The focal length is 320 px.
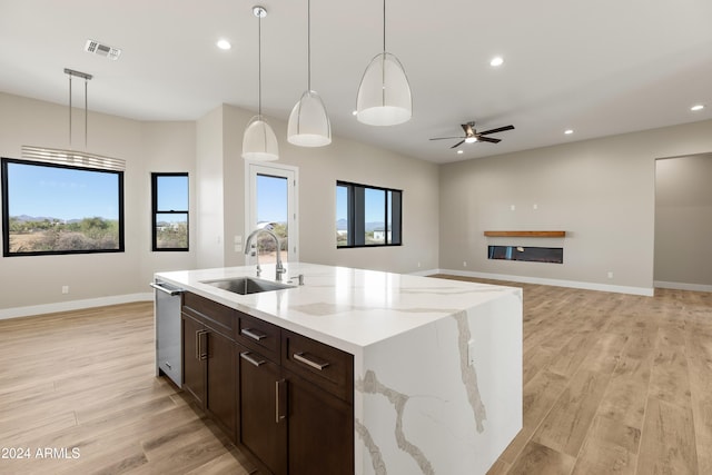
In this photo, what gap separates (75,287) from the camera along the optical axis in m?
4.88

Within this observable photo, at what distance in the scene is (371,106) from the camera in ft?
5.74

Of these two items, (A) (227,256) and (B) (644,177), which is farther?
(B) (644,177)

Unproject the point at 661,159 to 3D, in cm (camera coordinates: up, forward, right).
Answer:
(149, 619, 585)

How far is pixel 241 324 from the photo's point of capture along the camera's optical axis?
165cm

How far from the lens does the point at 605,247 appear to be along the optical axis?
6.49m

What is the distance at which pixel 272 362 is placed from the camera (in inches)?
56.6

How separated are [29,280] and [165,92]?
3.24 meters

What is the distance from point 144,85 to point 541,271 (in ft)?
26.6

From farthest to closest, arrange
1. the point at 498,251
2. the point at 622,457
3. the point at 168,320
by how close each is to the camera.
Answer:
the point at 498,251, the point at 168,320, the point at 622,457

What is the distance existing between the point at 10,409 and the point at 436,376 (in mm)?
2904

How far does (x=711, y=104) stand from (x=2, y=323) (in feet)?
33.7

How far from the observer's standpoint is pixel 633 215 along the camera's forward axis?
617 centimetres

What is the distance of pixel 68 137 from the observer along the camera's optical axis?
4750 millimetres

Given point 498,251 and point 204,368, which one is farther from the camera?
point 498,251

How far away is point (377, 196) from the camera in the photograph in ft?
24.9

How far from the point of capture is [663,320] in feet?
14.3

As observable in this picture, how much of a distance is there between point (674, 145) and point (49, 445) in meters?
8.82

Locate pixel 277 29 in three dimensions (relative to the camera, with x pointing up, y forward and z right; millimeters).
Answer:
(1931, 3002, -728)

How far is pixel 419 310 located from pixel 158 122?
230 inches

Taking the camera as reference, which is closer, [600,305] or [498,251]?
[600,305]

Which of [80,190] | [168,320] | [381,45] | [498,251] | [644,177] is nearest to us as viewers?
[168,320]

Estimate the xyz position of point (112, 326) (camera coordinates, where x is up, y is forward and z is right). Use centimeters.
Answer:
(-112, 406, -305)
